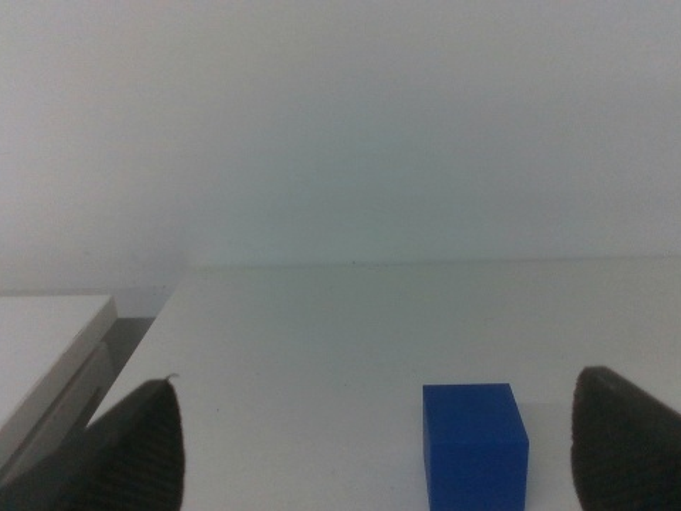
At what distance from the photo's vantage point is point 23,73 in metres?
0.591

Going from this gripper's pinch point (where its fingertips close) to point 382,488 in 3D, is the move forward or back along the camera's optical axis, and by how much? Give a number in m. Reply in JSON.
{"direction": "forward", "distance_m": 0.249}

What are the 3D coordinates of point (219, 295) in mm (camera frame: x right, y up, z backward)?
(-113, -38, -604)

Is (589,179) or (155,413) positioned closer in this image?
(155,413)

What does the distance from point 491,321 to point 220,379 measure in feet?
0.733

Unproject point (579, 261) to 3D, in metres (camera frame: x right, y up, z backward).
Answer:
(0.233, -0.006, -0.623)

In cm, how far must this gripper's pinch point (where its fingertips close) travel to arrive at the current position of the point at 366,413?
32.0

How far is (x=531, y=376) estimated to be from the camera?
0.457m

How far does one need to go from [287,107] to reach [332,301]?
0.182 meters

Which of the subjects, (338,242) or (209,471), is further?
(338,242)

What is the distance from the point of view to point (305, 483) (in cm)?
37.5

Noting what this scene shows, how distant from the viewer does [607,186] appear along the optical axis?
0.599 meters

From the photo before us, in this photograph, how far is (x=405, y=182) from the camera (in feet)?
2.002

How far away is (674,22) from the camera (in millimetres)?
537

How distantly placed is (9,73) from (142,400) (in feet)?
1.920

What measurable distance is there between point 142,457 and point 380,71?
51.2 cm

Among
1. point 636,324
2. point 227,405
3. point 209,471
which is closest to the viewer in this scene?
point 209,471

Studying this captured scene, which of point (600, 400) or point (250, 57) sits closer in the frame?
point (600, 400)

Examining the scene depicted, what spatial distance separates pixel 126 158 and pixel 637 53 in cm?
47.0

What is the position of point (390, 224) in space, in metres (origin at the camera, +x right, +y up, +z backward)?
(0.049, 0.030, -0.629)

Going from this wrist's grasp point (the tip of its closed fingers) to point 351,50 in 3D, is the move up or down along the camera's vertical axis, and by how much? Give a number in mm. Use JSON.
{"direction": "up", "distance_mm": 211}

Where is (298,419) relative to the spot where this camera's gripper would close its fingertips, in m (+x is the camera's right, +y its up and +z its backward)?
(-0.035, -0.078, -0.310)

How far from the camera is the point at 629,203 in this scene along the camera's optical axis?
0.604 m

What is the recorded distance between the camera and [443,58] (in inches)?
22.13

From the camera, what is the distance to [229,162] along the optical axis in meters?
0.614

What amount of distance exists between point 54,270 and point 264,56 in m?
0.315

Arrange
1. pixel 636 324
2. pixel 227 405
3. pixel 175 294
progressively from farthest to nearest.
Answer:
pixel 175 294 > pixel 636 324 > pixel 227 405
